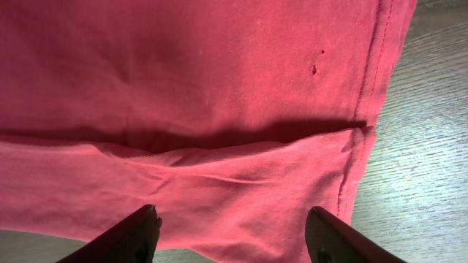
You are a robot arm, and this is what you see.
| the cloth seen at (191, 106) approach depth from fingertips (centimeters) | 8.3 |
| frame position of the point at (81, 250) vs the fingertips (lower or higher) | lower |
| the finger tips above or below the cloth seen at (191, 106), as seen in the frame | below |
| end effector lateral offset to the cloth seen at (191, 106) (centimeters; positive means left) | +2.8 |
